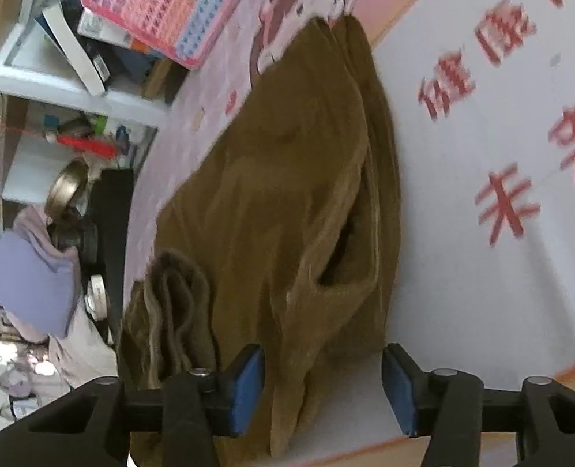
From the camera's point of view, is point [60, 347] or point [35, 61] farther away?
point [60, 347]
Work out how far point [461, 197] is from point [413, 78].
2.7 inches
How far apart, point to point, are point [11, 328] and point [60, 347]?
70.0 inches
Say the depth of point [413, 78].
7.3 inches
What depth does the camera see point [448, 256] at?
6.0 inches
How far does the camera sit from point [163, 34]?
20.4 inches
I'd like to know the distance between point [163, 34] and point [448, 256].
20.2 inches
what is distance of point [461, 197] to the camera
6.0 inches
